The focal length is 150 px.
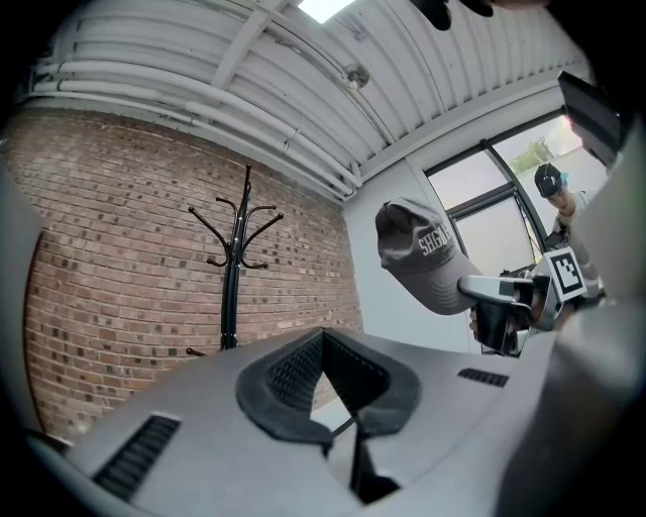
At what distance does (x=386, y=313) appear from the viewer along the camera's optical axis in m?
1.438

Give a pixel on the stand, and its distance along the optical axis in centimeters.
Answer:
(234, 273), 48.9 centimeters

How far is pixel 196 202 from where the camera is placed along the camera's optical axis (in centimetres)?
78.3

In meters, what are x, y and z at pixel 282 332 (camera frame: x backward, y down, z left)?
(-0.951, 0.520, 0.271)

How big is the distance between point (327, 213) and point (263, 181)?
31.89 inches

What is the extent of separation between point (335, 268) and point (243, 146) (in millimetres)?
1446

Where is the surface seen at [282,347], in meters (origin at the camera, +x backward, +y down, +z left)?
(-0.076, 0.052, 0.022)

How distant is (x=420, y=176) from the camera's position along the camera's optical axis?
1352mm

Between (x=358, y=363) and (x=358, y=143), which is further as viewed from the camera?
(x=358, y=143)

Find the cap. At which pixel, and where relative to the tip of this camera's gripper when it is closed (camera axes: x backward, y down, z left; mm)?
(423,256), offset (-81, -52, -135)

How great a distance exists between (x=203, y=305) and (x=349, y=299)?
1289 mm

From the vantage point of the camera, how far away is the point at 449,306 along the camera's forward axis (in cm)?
17.0

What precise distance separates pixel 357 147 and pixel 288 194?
3.424ft

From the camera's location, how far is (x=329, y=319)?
1274 mm

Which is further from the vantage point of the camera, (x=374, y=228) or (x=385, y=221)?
(x=374, y=228)

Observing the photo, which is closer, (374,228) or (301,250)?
(301,250)

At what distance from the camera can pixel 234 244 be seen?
51.1cm

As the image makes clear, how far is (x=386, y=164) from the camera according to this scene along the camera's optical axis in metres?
1.596

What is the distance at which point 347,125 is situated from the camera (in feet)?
4.256
